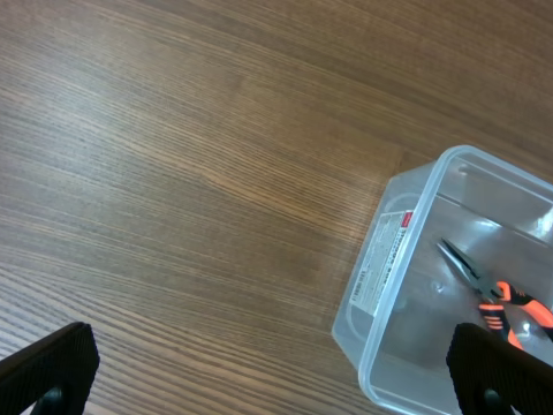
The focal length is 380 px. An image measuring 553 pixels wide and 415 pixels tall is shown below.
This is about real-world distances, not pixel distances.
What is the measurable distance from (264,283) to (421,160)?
187mm

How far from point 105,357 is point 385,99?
33.3cm

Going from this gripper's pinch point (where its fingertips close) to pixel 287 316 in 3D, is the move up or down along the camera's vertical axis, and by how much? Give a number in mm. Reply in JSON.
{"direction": "down", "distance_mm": 62}

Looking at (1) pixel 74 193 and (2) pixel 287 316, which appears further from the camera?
(2) pixel 287 316

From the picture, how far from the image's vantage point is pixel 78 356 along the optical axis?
8.8 centimetres

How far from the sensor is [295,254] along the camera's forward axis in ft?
1.089

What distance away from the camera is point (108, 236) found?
12.01 inches

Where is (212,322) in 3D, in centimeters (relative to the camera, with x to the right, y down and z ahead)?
(-5.4, 9.8, 31.8)

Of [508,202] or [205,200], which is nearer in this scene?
[205,200]

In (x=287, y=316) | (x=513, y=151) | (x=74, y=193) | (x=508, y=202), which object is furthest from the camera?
(x=513, y=151)

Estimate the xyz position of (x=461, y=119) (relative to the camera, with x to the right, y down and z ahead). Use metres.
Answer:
(0.181, -0.086, 0.364)

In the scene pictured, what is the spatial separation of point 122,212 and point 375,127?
23.6 cm

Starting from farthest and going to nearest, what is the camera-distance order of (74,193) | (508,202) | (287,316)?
(508,202) > (287,316) > (74,193)

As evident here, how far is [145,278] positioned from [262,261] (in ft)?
0.322

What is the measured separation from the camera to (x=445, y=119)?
1.186 feet

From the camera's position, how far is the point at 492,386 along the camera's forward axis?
7.8cm

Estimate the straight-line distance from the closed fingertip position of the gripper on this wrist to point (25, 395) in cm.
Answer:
5.3

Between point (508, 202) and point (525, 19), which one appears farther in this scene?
point (525, 19)

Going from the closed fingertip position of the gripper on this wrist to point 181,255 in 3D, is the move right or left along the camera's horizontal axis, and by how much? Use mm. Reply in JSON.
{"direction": "left", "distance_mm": 79}

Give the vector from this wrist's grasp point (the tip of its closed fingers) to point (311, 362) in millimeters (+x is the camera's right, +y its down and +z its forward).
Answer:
(32, 104, 237)

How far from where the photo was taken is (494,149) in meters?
0.370

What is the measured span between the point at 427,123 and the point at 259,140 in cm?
16.4

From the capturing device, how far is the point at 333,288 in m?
0.338

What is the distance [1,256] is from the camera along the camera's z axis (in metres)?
0.291

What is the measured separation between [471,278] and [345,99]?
0.684 feet

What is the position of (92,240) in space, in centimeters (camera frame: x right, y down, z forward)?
(-14.9, 2.7, 30.3)

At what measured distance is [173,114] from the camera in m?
0.317
